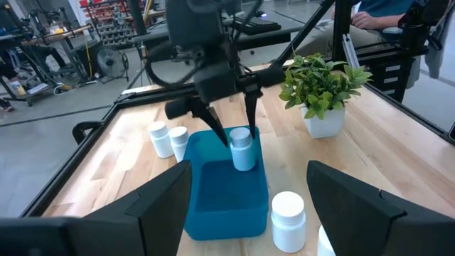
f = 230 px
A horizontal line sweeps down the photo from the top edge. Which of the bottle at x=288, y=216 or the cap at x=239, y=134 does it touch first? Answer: the cap
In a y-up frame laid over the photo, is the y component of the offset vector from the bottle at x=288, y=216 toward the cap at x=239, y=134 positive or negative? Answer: positive
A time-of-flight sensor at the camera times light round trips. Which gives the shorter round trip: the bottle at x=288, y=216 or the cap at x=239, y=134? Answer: the bottle
